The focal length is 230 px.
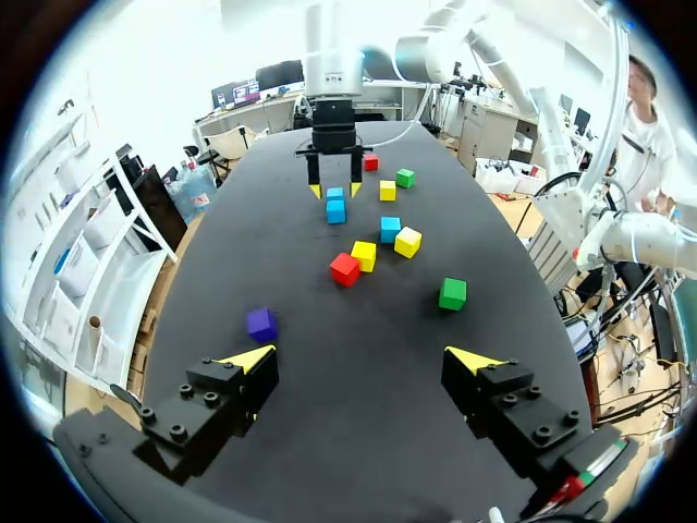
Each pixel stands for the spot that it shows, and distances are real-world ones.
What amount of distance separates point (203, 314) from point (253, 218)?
22.5 cm

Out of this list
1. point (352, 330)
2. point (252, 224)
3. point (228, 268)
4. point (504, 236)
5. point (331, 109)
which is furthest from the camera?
point (252, 224)

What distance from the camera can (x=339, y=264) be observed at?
0.309m

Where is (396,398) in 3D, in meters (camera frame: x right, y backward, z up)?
(0.042, -0.222, -0.146)

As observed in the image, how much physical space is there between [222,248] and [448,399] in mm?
438

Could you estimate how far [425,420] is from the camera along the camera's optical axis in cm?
20.3

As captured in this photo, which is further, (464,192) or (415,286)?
(464,192)

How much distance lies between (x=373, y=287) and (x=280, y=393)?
0.188m

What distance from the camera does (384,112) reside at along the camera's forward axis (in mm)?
2512

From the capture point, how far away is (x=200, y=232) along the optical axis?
420 millimetres

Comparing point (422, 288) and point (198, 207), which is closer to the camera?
point (422, 288)

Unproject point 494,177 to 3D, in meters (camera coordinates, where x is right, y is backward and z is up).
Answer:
(1.195, -1.652, 0.788)

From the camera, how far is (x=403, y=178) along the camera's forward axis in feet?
1.505

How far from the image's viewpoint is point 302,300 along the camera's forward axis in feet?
1.013

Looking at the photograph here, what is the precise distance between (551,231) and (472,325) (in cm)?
52.8

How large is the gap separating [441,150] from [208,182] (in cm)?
202.2

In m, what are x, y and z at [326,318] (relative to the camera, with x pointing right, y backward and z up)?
(-0.043, -0.290, -0.067)

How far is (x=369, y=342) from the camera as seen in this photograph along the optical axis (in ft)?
0.879

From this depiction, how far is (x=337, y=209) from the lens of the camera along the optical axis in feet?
1.263

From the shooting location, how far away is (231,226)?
0.424m

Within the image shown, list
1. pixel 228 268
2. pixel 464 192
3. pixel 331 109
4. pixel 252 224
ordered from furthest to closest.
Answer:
pixel 464 192 → pixel 252 224 → pixel 228 268 → pixel 331 109

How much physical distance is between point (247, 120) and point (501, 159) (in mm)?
3100

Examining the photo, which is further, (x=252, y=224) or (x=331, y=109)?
(x=252, y=224)
